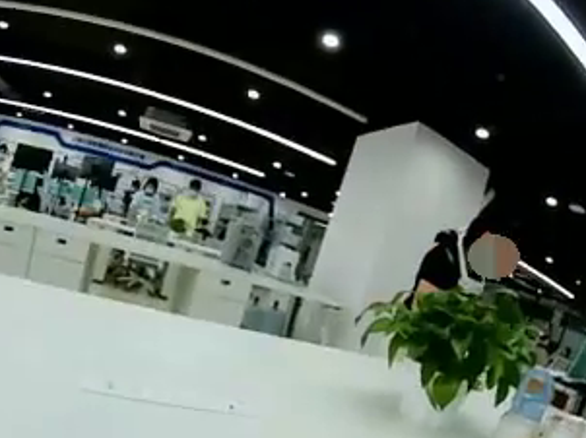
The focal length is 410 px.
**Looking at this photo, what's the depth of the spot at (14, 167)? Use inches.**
About 170.0 inches.

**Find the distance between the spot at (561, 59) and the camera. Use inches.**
About 82.0 inches.

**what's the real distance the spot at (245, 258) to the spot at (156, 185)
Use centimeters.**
About 260.8 centimeters.

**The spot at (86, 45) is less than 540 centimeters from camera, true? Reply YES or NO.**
YES.

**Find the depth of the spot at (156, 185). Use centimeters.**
About 545.6 centimeters.

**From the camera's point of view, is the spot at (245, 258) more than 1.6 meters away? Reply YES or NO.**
YES.

